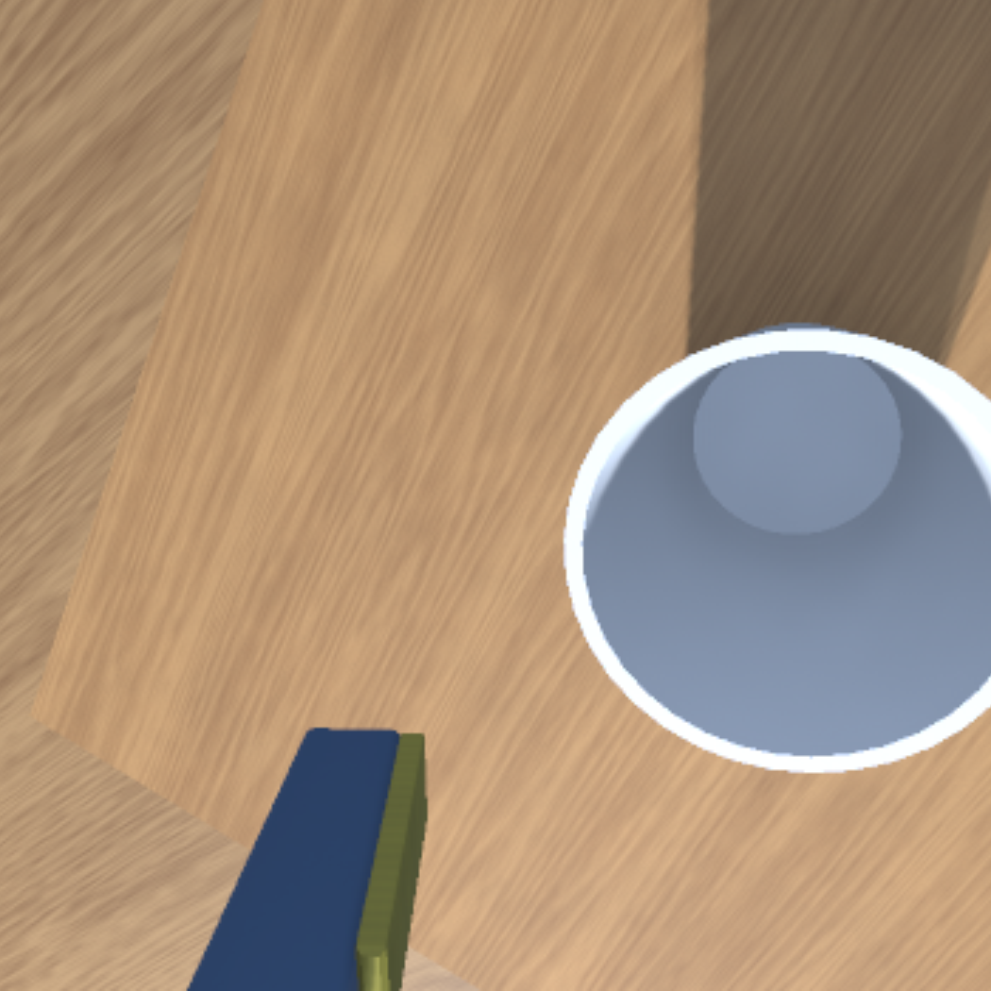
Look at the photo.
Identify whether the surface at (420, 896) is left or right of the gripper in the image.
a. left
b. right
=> a
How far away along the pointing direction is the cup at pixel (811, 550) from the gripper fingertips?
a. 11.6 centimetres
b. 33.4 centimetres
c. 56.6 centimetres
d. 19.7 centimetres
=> a
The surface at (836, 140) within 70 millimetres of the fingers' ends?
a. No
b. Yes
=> a
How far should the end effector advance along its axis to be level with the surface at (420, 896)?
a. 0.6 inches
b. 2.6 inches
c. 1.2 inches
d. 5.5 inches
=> d
